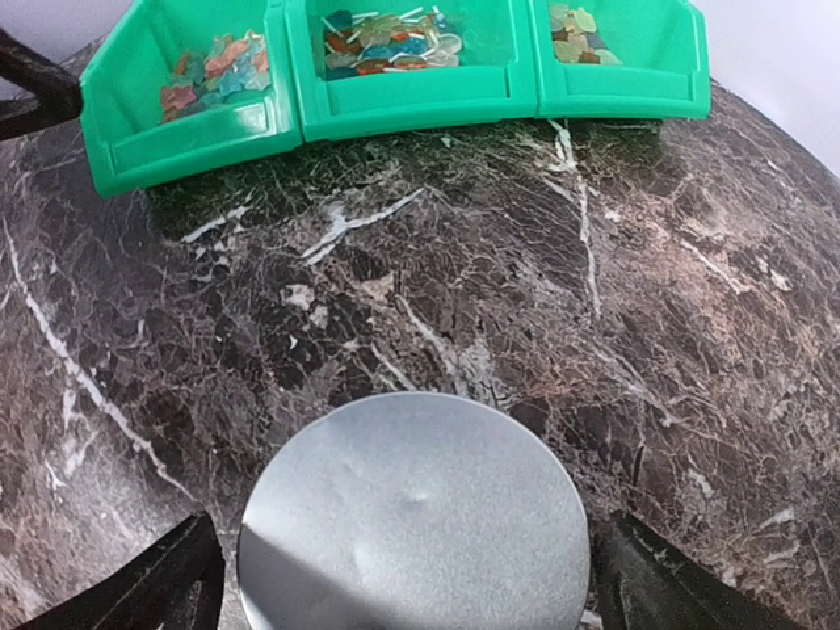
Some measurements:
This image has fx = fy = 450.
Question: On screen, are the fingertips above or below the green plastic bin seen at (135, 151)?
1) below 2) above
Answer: 1

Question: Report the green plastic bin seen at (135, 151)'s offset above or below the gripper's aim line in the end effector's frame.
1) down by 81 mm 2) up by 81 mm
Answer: 2

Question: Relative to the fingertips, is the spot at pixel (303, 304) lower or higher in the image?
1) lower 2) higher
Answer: 2

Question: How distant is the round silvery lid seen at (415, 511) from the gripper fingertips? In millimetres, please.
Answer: 10 mm.

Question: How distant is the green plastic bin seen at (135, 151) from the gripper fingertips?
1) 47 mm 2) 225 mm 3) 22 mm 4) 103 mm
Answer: 2

